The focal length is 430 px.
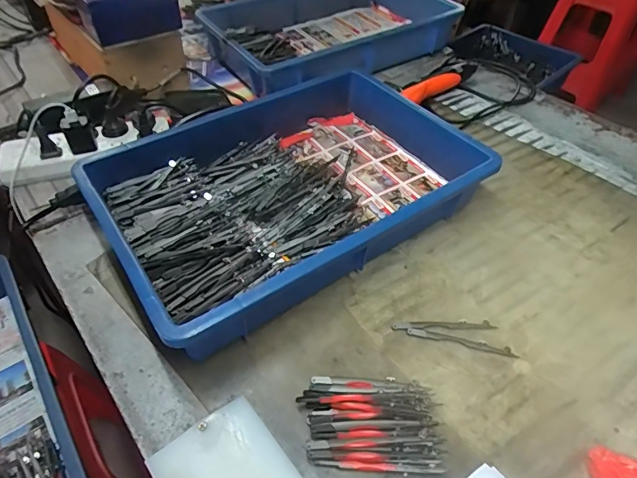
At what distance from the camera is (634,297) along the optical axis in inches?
18.94

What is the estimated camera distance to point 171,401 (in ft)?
1.274

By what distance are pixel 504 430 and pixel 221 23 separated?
78.3cm

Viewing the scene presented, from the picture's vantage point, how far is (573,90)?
1821 mm

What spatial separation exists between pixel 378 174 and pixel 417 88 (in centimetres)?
19.1

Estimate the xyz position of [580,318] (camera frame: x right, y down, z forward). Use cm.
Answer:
(27.8, 8.4, 46.6)

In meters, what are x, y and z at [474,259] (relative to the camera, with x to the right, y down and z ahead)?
(0.184, 0.024, 0.515)

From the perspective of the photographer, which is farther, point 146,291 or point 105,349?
point 105,349

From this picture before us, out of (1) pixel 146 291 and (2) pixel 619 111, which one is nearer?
(1) pixel 146 291

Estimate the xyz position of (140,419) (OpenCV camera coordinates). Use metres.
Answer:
(-0.157, 0.159, 0.375)

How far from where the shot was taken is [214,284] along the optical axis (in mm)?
417

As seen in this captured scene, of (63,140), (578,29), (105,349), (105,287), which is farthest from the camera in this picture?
(578,29)

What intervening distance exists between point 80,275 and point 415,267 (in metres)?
0.382

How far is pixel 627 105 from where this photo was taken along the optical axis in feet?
6.456

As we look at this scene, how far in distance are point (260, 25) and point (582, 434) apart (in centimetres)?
83.4

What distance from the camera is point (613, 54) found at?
1692 mm

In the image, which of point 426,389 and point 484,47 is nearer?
point 426,389

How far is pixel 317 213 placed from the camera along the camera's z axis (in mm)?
525

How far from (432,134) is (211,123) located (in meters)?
0.295

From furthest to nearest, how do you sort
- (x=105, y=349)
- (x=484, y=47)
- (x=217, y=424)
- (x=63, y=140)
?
(x=484, y=47), (x=63, y=140), (x=105, y=349), (x=217, y=424)

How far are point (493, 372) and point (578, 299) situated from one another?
0.148 meters

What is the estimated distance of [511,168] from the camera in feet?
2.053

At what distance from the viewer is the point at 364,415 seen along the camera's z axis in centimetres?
37.0
